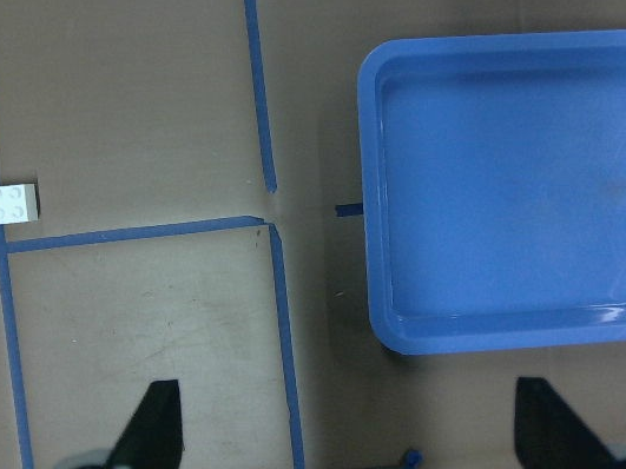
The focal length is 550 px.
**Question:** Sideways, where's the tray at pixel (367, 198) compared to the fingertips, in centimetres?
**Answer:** right 3.6 cm

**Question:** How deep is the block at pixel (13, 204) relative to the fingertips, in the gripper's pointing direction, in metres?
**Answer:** 0.318 m

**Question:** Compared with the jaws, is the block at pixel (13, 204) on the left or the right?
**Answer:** left

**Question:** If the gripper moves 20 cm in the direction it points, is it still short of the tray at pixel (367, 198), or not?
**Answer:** yes

